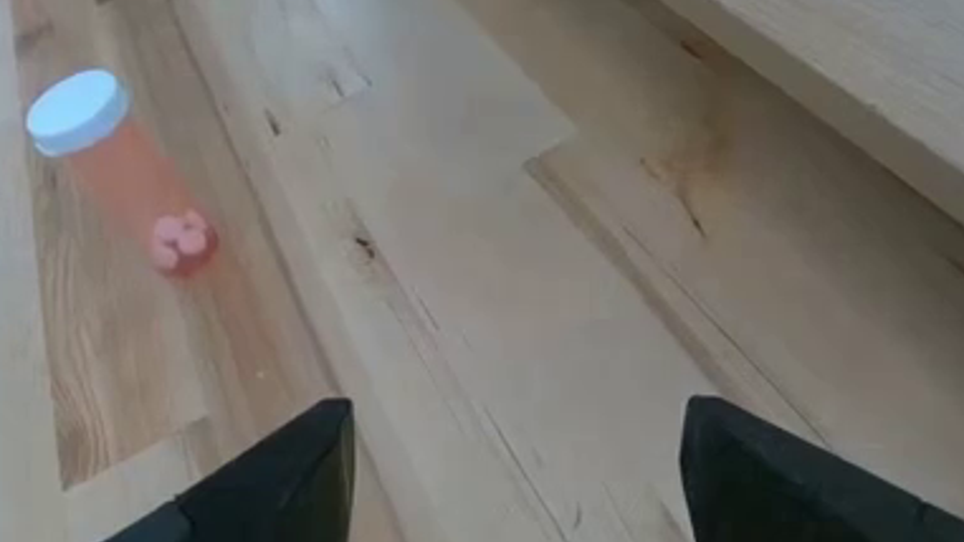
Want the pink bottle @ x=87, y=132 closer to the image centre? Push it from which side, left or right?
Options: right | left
left
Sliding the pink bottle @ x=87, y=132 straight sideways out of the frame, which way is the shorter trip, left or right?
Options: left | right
left
